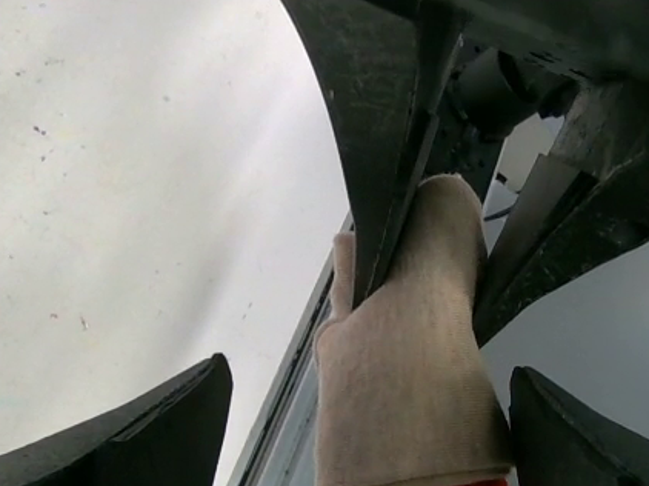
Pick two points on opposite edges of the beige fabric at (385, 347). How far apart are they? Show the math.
Actual span ≈ 4.0 cm
Opposite edges: (318, 355), (473, 337)
Apparent span = sqrt((473 - 318)^2 + (355 - 337)^2) = 156 px
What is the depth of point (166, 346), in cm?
33.9
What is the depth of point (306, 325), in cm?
38.8
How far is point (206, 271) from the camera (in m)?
0.36
